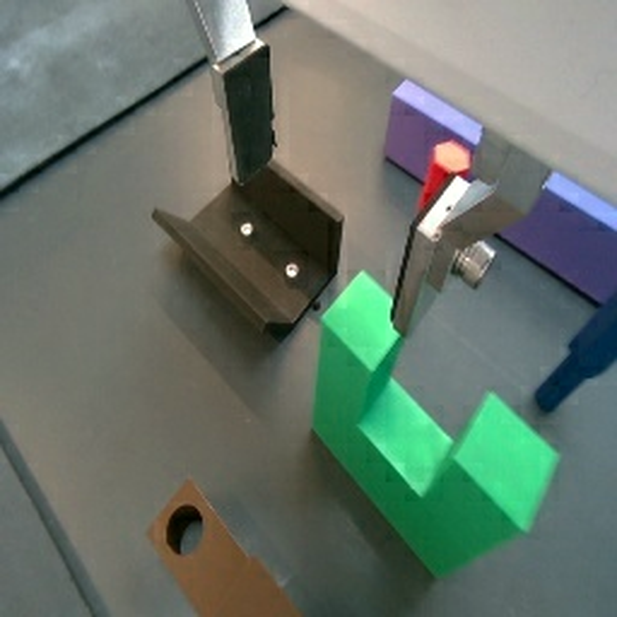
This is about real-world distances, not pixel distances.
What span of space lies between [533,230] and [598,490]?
0.498 ft

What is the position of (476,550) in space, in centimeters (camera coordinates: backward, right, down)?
(-16.6, 7.8, 8.1)

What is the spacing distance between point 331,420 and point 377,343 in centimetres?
6.8

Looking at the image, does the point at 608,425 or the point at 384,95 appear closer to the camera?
the point at 608,425

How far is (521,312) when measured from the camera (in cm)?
29.8

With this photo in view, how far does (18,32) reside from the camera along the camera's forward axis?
34.7cm

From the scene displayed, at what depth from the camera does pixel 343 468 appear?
9.52 inches

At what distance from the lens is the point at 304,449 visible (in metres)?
0.25

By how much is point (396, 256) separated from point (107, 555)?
0.26m

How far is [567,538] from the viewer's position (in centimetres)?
22.6

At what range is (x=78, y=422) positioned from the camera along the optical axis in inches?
9.89

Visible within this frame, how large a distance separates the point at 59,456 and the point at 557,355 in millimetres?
356

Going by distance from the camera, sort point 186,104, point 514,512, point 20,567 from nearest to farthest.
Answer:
point 514,512
point 20,567
point 186,104

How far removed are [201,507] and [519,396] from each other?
22.2cm

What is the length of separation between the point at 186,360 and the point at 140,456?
58mm

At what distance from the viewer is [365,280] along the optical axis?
18.2 centimetres

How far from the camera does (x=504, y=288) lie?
30.9 cm

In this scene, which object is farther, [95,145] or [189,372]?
[95,145]

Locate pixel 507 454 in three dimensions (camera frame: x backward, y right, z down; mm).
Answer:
(-146, 81, 43)

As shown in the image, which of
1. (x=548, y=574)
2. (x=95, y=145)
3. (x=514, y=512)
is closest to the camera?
(x=514, y=512)

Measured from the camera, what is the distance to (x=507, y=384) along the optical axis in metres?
0.27

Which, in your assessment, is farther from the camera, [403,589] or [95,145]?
[95,145]

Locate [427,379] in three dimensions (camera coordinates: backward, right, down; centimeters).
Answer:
(-27.1, 9.1, 3.9)
